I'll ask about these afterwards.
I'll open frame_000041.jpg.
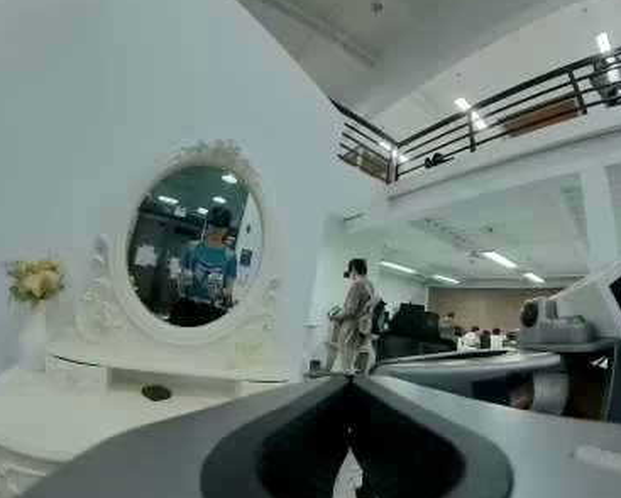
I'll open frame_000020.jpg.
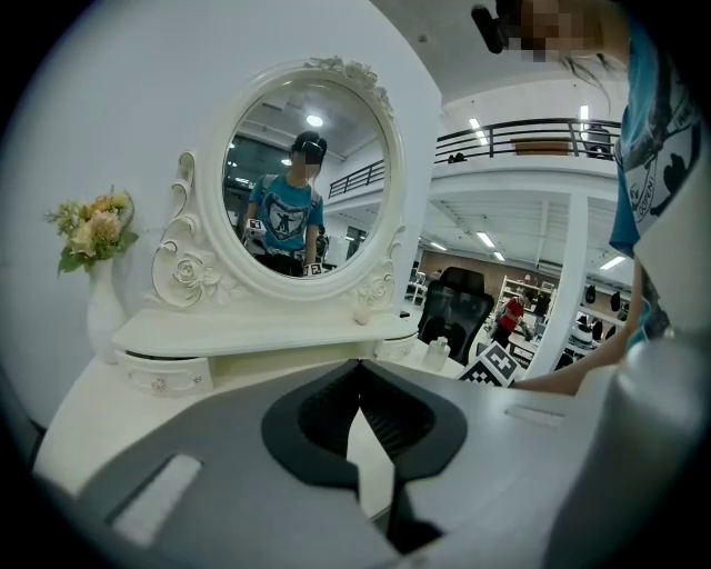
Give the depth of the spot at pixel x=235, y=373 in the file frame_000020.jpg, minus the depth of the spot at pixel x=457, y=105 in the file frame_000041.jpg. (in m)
-3.79 m
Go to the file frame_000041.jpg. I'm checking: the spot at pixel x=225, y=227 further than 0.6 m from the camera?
Yep
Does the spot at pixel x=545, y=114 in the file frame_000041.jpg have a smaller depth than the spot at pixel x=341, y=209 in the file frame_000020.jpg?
Nope
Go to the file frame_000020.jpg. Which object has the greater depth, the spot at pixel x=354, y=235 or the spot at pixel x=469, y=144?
The spot at pixel x=469, y=144
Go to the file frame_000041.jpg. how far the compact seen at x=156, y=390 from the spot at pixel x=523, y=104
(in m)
~3.79 m
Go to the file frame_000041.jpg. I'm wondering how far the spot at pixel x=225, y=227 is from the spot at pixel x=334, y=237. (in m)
~3.31 m
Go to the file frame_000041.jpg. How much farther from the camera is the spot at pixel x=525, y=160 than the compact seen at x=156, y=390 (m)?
~1.15 m
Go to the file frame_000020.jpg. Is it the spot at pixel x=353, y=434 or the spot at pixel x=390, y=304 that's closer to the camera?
The spot at pixel x=353, y=434
